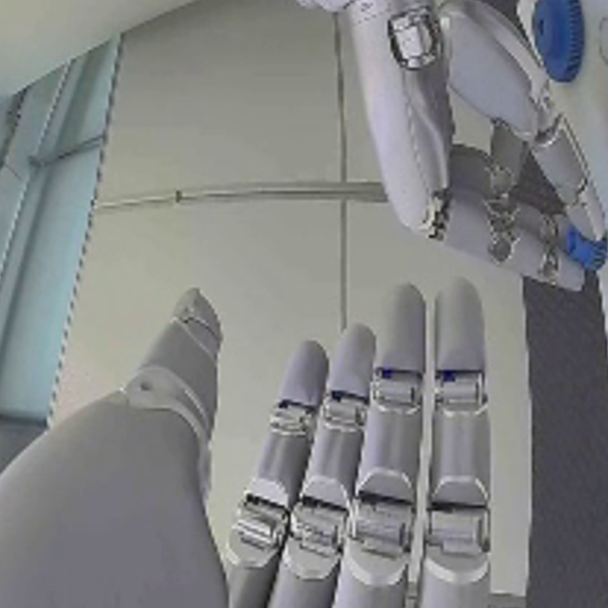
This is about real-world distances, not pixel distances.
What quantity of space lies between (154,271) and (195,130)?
0.410 meters

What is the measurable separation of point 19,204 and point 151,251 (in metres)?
1.251

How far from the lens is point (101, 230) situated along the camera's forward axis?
3.928ft

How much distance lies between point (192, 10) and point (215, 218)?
32.32 inches

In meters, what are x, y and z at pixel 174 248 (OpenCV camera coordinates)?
(-0.365, -0.139, 1.129)

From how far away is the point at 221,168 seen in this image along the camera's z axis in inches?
46.74

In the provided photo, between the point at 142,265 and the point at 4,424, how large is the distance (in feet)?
3.322

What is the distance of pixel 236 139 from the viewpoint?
121.3 cm

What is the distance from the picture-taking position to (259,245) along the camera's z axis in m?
1.092

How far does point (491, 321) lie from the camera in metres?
0.978

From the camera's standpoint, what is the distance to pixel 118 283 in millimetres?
1123

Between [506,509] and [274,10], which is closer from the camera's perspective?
[506,509]

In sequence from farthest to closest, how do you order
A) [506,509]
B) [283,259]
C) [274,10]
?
[274,10] → [283,259] → [506,509]

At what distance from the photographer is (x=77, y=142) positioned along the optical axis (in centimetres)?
189.4

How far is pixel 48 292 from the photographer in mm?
1596

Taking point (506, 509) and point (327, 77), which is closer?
point (506, 509)

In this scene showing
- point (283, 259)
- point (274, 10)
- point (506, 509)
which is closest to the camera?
point (506, 509)

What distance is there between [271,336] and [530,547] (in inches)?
29.37

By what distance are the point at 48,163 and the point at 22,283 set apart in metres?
0.596

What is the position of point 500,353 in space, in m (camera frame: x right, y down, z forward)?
(0.483, 0.073, 0.954)

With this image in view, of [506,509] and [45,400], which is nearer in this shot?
[506,509]

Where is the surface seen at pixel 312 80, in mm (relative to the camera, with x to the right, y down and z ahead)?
(52, -555, 1237)

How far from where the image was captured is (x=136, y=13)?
1204 millimetres
